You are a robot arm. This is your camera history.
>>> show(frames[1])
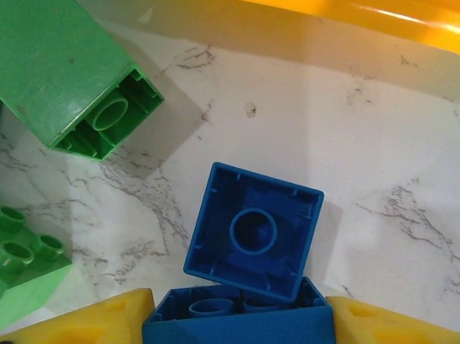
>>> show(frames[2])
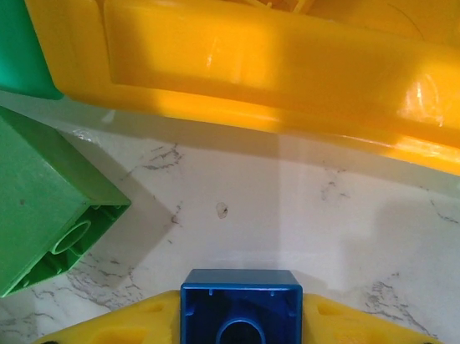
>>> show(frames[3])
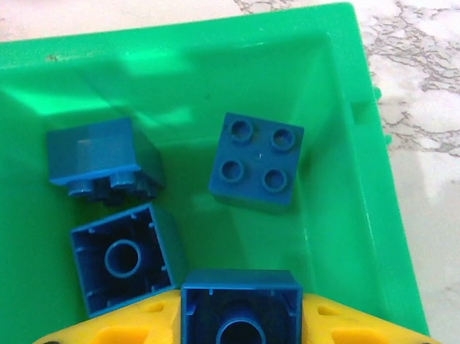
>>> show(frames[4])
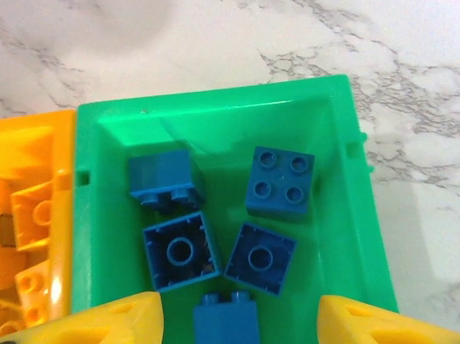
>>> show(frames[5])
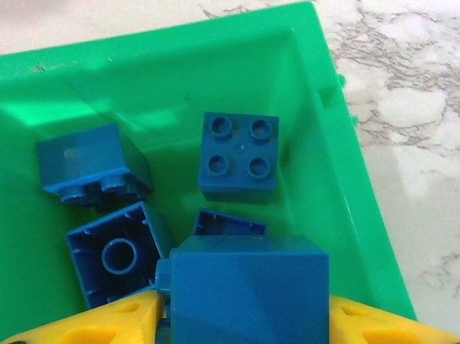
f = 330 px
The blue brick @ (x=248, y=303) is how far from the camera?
It's 0.074 metres away.
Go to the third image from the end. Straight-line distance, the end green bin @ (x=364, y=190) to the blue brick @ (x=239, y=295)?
They're about 0.043 metres apart.
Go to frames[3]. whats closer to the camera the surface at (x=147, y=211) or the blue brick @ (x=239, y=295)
The blue brick @ (x=239, y=295).
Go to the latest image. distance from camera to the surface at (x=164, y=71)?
I'd estimate 0.113 metres.
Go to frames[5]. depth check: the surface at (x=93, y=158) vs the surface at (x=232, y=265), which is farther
It's the surface at (x=93, y=158).
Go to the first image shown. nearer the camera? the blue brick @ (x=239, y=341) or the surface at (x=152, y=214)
Should be the blue brick @ (x=239, y=341).
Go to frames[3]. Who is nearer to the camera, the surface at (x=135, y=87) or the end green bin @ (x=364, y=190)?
The end green bin @ (x=364, y=190), it seems.
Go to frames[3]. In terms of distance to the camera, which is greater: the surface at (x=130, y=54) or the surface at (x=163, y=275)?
My answer is the surface at (x=163, y=275).
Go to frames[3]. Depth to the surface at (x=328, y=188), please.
Close to 0.113 metres.
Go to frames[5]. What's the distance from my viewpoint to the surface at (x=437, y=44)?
The camera is 0.192 metres from the surface at (x=437, y=44).
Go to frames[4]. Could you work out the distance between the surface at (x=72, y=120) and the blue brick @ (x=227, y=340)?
I get 0.125 metres.
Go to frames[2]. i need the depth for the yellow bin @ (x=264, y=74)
Close to 0.071 metres.
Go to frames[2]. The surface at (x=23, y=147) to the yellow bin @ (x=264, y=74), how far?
Around 0.061 metres, point to point.
